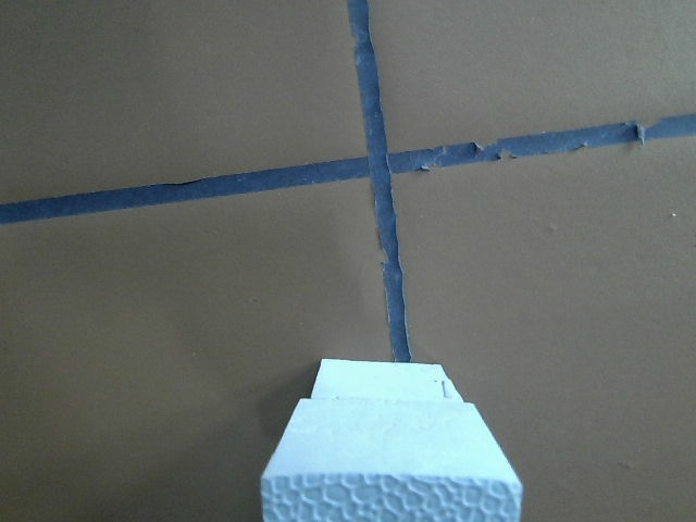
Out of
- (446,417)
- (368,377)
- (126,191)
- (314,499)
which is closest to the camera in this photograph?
(314,499)

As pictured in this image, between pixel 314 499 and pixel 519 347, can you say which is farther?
pixel 519 347

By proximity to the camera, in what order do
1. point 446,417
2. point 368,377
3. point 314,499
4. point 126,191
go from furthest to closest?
point 126,191 > point 368,377 > point 446,417 > point 314,499

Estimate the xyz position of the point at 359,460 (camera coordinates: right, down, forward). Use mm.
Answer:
(3, 49, 125)

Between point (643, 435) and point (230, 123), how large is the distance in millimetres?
258

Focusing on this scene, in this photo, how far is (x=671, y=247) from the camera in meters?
0.248

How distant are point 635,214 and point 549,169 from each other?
48 millimetres

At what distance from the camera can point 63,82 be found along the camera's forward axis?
0.806ft

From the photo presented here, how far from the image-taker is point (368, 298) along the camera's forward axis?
0.824 ft

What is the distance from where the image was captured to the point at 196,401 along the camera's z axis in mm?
256

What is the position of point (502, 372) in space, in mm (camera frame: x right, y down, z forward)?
(77, 54, 253)

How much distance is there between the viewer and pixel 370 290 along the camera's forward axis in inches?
9.88

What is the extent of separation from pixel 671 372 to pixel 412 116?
0.181 metres

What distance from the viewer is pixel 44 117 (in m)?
0.247

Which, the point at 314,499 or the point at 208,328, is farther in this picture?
the point at 208,328

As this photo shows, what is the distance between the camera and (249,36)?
243 mm

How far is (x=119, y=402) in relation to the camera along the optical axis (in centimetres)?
25.6

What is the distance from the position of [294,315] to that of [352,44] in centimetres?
13.5

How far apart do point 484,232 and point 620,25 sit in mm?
117

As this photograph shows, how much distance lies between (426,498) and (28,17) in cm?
27.6

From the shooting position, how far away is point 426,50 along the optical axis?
0.242 m

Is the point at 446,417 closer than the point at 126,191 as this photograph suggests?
Yes

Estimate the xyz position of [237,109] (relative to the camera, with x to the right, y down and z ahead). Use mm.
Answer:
(-54, -75, 246)
